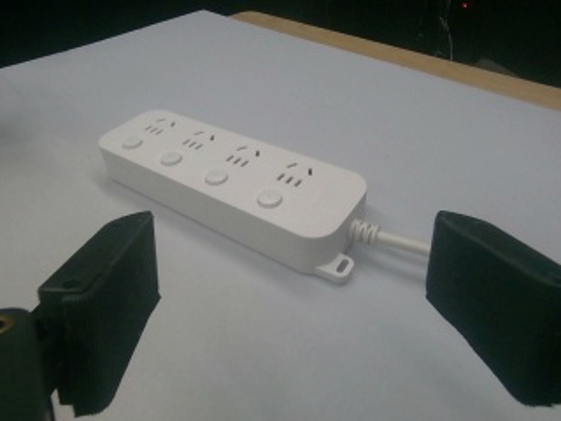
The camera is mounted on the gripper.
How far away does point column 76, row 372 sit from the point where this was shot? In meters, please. 0.065 meters
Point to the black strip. no black strip in view
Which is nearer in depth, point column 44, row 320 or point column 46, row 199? point column 44, row 320
